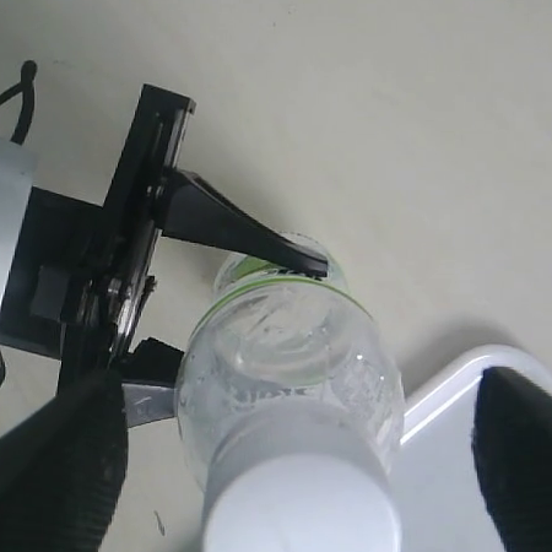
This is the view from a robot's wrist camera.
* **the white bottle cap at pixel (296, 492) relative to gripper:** left: 0.2 cm, down: 1.5 cm and back: 0.5 cm
